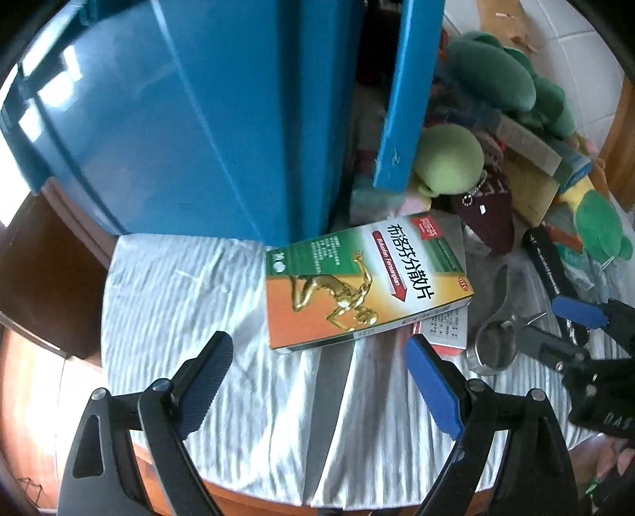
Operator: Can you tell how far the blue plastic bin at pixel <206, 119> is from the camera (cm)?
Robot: 10.6cm.
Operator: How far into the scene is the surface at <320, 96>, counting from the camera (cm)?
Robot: 9.3cm.
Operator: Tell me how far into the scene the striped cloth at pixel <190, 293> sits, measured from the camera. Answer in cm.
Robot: 19.8cm.
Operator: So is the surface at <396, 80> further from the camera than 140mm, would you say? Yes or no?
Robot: No.
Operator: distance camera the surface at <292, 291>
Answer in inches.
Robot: 6.6in.
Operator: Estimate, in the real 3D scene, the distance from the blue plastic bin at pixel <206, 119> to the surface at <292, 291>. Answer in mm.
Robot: 124mm.
